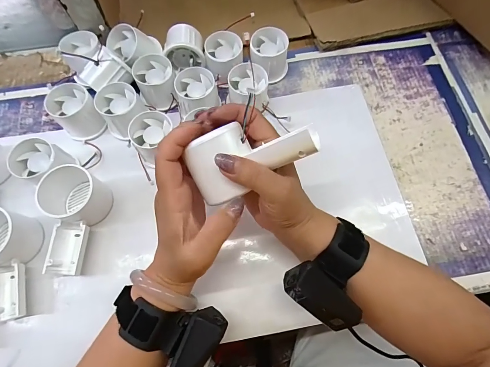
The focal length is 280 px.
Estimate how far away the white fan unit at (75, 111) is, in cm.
36.8
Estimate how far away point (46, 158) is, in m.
0.318
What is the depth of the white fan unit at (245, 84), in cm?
37.4
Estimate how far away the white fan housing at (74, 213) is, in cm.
31.9
